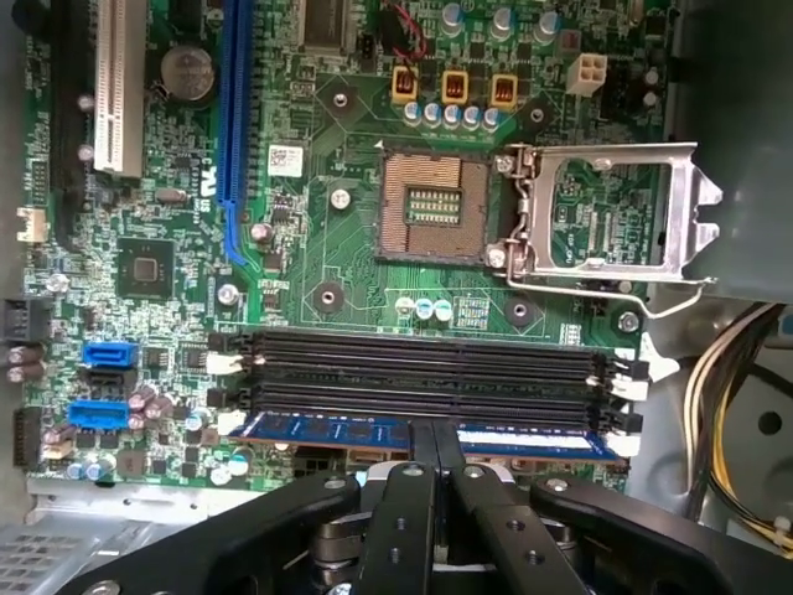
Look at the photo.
To fit around the open socket, the fingers should spread 4.0 cm.
From where the picture was taken, the ram is about 17.8 cm away.
Measured in 3D, the distance from the ram at pixel column 387, row 431 to the motherboard at pixel column 311, row 260 is 7.0 cm.
From where the picture was taken, the motherboard is about 18.9 cm away.
